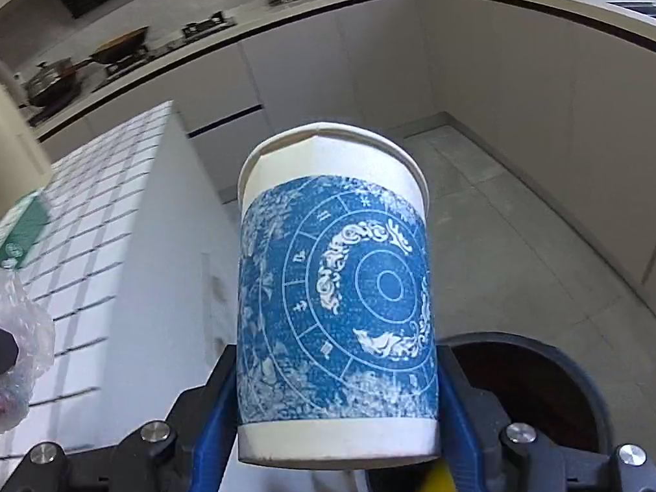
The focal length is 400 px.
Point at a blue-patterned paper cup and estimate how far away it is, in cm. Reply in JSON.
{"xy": [336, 336], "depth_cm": 8.7}
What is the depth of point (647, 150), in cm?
75.7
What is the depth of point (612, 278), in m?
1.097
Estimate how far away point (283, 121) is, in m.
1.780
